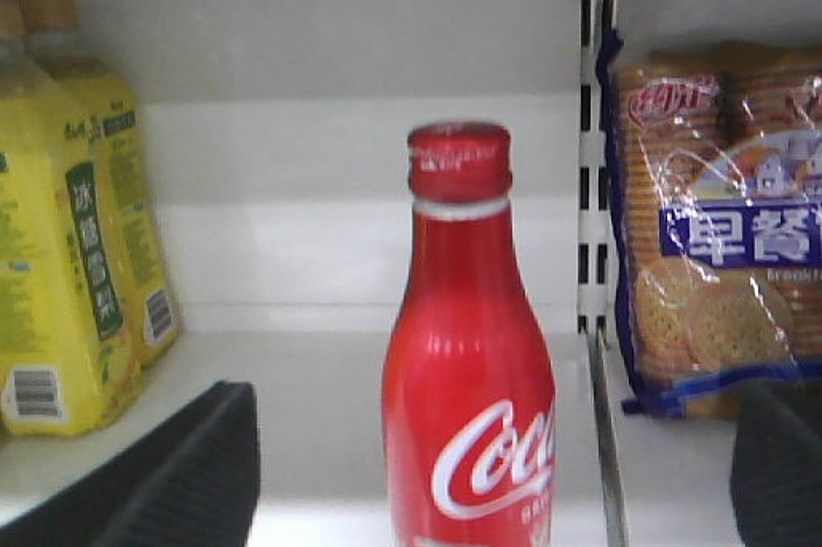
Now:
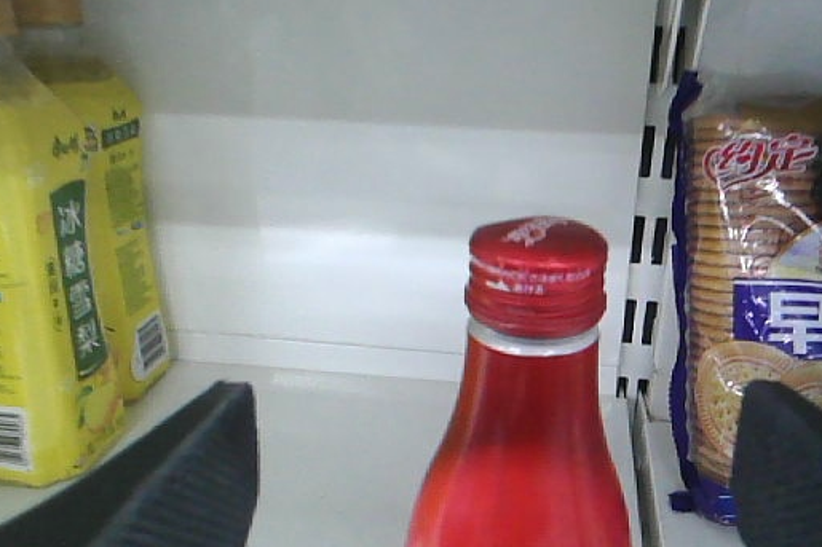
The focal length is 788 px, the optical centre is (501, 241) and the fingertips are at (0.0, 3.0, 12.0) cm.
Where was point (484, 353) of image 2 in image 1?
[425, 222]
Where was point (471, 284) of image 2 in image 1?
[411, 172]
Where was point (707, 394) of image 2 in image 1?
[645, 309]
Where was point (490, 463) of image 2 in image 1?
[435, 306]
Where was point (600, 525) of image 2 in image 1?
[521, 348]
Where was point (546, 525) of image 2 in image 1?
[479, 347]
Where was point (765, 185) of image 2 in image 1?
[679, 122]
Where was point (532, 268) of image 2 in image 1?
[451, 149]
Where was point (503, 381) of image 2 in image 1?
[440, 242]
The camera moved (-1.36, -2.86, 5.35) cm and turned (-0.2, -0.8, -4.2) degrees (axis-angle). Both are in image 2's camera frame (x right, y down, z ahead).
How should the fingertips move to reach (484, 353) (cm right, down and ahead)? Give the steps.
In image 1: (425, 222)
Lens distortion: small
Corrected for the turn = (425, 222) rotated by (0.2, 0.8, 4.2) degrees = (438, 214)
Parallax in y = 214 - 353 = -139 px
Pixels from centre = 214 - 241 = -27 px
Depth = (focal length * move down - pixels from centre * move ahead) / parallax = (788 * (-2.86) - (-27) * 5.35) / (-139) = (-2253.68 - (-144.45)) / (-139) = -2109.23 / (-139) = 15.2 cm
Right of the camera = (x - centre x) * depth / focal length = (484 - 501) * 15.2 / 788 = -0.3 cm
Down from the camera = (y - centre y) * depth / focal length = (353 - 241) * 15.2 / 788 = 2.2 cm
Offset = (right, down, depth) - fingertips = (-0.3, 2.2, 15.2) - (0.0, 3.0, 12.0) = (-0.3, -0.8, 3.2) cm
Between the fingers? no
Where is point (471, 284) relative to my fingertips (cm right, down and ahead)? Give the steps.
In image 1: (411, 172)
Lens distortion: small
Corrected for the turn = (411, 172) rotated by (0.2, 0.8, 4.2) degrees = (427, 163)
Parallax in y = 163 - 284 = -121 px
Pixels from centre = 163 - 241 = -78 px
Depth = (focal length * move down - pixels from centre * move ahead) / parallax = (788 * (-2.86) - (-78) * 5.35) / (-121) = (-2253.68 - (-417.3)) / (-121) = -1836.38 / (-121) = 15.2 cm
Right of the camera = (x - centre x) * depth / focal length = (471 - 501) * 15.2 / 788 = -0.6 cm
Down from the camera = (y - centre y) * depth / focal length = (284 - 241) * 15.2 / 788 = 0.8 cm
Offset = (right, down, depth) - fingertips = (-0.6, 0.8, 15.2) - (0.0, 3.0, 12.0) = (-0.6, -2.2, 3.2) cm
Between the fingers? no
